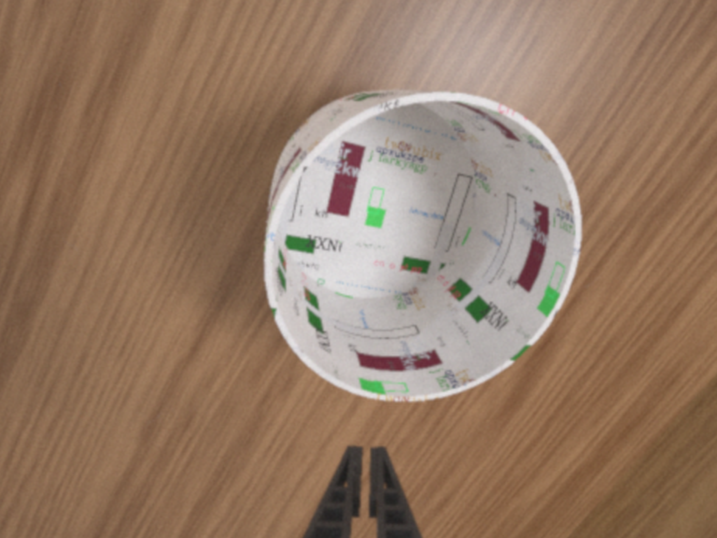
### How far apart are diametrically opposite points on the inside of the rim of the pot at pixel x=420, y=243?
5.4 in.

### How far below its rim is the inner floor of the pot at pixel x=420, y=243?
4.4 in.

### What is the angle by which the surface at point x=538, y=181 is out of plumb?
1 degree.

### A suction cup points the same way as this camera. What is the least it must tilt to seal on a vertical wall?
66 degrees.

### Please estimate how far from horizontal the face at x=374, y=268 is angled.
0 degrees.

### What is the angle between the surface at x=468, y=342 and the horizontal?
89 degrees.

